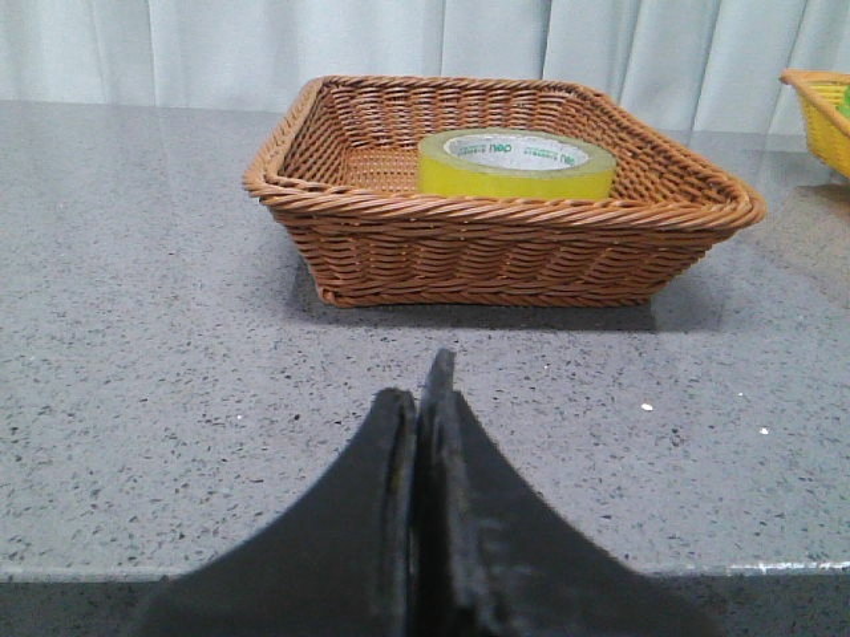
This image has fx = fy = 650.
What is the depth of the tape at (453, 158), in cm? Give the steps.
Physical size ≈ 10.5 cm
Opposite edges: (418, 160), (615, 166)
Size in the image = √((615 - 418)² + (166 - 160)²) = 197 px
Depth = focal length · physical size / size in the image = 650 · 10.5 / 197 = 34.6 cm
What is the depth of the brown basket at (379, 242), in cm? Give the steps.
Physical size ≈ 23.1 cm
Opposite edges: (250, 191), (749, 189)
Size in the image = √((749 - 250)² + (191 - 189)²) = 499 px
Depth = focal length · physical size / size in the image = 650 · 23.1 / 499 = 30.1 cm
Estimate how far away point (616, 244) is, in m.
0.294
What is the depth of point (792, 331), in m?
0.327
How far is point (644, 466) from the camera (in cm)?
23.0
